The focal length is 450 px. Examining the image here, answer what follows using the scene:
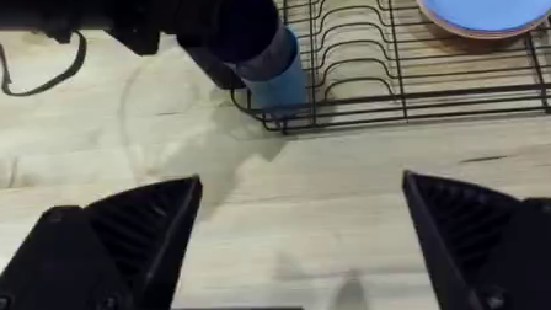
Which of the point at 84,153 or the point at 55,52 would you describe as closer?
the point at 84,153

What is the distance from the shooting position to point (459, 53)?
560 millimetres

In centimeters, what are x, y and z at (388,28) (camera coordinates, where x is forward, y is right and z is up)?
(59.6, 15.2, 17.0)

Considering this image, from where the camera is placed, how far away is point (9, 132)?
2.168 ft

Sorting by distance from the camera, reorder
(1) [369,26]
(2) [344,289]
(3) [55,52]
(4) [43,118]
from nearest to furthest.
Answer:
(2) [344,289] < (1) [369,26] < (4) [43,118] < (3) [55,52]

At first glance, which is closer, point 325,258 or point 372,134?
point 325,258

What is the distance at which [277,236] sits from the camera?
521 mm

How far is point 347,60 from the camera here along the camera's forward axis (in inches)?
23.24

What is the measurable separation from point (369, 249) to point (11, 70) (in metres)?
0.60

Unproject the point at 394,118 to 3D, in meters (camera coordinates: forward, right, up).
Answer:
(0.543, 0.145, 0.044)

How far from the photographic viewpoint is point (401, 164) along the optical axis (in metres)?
0.52

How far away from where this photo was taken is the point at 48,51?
71.1cm

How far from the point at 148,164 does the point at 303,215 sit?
0.22 metres

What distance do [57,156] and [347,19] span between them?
0.44 metres

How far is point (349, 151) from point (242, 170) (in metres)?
0.13

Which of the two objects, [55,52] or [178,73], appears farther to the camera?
[55,52]

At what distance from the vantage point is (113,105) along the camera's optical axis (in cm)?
64.3

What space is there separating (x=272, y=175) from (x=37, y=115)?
36.6 cm

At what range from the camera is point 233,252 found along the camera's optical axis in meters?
0.52

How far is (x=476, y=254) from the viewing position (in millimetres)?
137

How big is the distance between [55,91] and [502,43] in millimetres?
623

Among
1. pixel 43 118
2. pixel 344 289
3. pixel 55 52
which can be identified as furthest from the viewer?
pixel 55 52

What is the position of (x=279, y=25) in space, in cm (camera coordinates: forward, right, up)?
(40.3, 0.4, 11.7)
